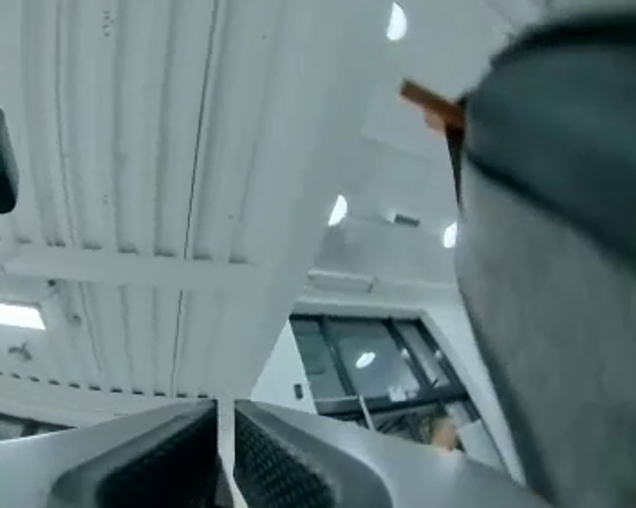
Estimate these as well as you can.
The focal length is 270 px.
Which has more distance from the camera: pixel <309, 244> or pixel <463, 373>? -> Pixel <463, 373>
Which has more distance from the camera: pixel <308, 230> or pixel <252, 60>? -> Pixel <308, 230>
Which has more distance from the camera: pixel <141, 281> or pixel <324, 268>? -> Pixel <324, 268>
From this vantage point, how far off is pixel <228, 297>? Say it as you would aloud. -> One hundred eighty-nine centimetres
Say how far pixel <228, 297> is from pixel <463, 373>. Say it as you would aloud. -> Four hundred seventy-nine centimetres
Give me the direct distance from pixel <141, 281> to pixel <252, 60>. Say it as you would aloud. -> One hundred thirty-one centimetres
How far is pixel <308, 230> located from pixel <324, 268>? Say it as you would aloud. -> Three hundred forty-five centimetres
